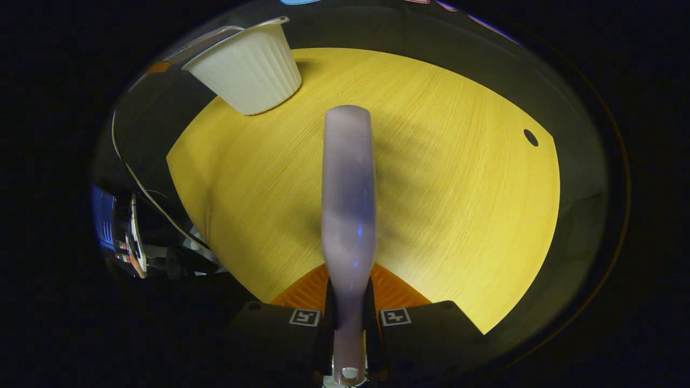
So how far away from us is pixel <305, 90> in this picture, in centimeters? 22.1 cm.
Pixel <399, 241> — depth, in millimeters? 159 mm.
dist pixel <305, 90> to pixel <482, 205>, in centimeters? 30.8 cm.
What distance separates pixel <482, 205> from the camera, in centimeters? 14.6 cm.
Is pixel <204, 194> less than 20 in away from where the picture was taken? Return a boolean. True
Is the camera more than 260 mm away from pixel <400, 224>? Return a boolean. False
